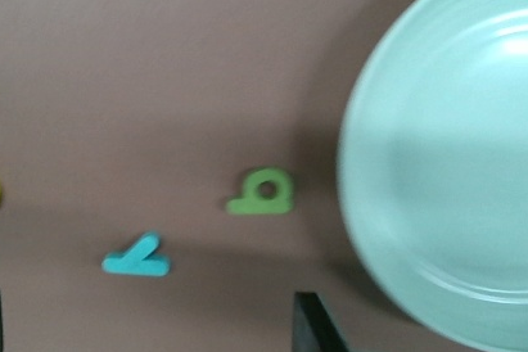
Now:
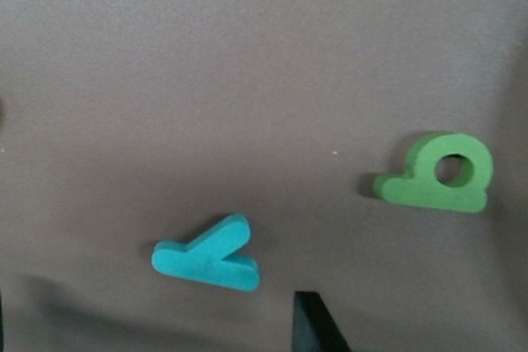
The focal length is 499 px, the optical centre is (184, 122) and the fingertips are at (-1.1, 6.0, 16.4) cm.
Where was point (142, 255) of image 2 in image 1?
[97, 263]
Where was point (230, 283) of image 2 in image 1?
[151, 272]
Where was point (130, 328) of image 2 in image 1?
[98, 308]
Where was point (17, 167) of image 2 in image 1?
[17, 222]
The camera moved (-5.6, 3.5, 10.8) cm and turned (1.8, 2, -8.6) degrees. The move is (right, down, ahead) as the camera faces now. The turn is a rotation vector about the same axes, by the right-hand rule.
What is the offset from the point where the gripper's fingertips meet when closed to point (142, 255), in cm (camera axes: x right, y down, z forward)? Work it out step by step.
In image 1: (97, 263)
Lens distortion: small
With the camera's turn undone = (97, 263) rotated by (-1.8, -2, 8.6) degrees = (56, 265)
Shift in x = 56 - 142 = -86 px
Pixels from centre = 56 - 184 = -128 px
Depth = (focal length * move right - pixels from centre * move ahead) / shift = (499 * (-5.6) - (-128) * 10.8) / (-86) = (-2794.4 - (-1382.4)) / (-86) = -1412 / (-86) = 16.4 cm
Right of the camera = (x - centre x) * depth / focal length = (142 - 184) * 16.4 / 499 = -1.4 cm
Down from the camera = (y - centre y) * depth / focal length = (255 - 122) * 16.4 / 499 = 4.4 cm
From the fingertips = (right, down, depth) - fingertips = (-1.4, 4.4, 16.4) - (-1.1, 6.0, 16.4) = (-0.3, -1.6, 0.0) cm
Between the fingers? maybe
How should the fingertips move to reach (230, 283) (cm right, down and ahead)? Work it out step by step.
In image 1: (151, 272)
Lens distortion: small
With the camera's turn undone = (151, 272) rotated by (-1.8, -2, 8.6) degrees = (110, 282)
Shift in x = 110 - 230 = -120 px
Pixels from centre = 110 - 184 = -74 px
Depth = (focal length * move right - pixels from centre * move ahead) / shift = (499 * (-5.6) - (-74) * 10.8) / (-120) = (-2794.4 - (-799.2)) / (-120) = -1995.2 / (-120) = 16.6 cm
Right of the camera = (x - centre x) * depth / focal length = (230 - 184) * 16.6 / 499 = 1.5 cm
Down from the camera = (y - centre y) * depth / focal length = (283 - 122) * 16.6 / 499 = 5.4 cm
From the fingertips = (right, down, depth) - fingertips = (1.5, 5.4, 16.6) - (-1.1, 6.0, 16.4) = (2.6, -0.6, 0.2) cm
Between the fingers? maybe
